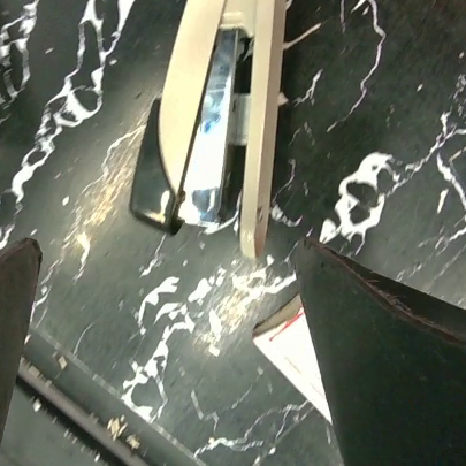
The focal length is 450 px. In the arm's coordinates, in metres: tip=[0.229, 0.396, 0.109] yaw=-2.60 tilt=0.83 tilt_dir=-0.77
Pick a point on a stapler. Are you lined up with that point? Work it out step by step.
Stapler: pixel (221, 86)
Spot straight below the gripper: (210, 222)
Error right in the picture ~ 0.006 m
Error up in the picture ~ 0.065 m
Picture right, in the arm's axes = (cos(yaw), sin(yaw)) = (cos(-2.60), sin(-2.60)) = (-0.857, -0.516)
Picture up, in the arm's axes = (-sin(yaw), cos(yaw)) = (0.516, -0.857)
Move = error right * picture right + error up * picture up = 0.006 * (-0.857, -0.516) + 0.065 * (0.516, -0.857) = (0.028, -0.059) m
Target = tip + move = (0.229, 0.396) + (0.028, -0.059) = (0.257, 0.337) m
Distance to move = sqrt(0.028**2 + (-0.059)**2) = 0.065 m
Lined up (within 0.02 m)? 0.065 >= 0.02, so no
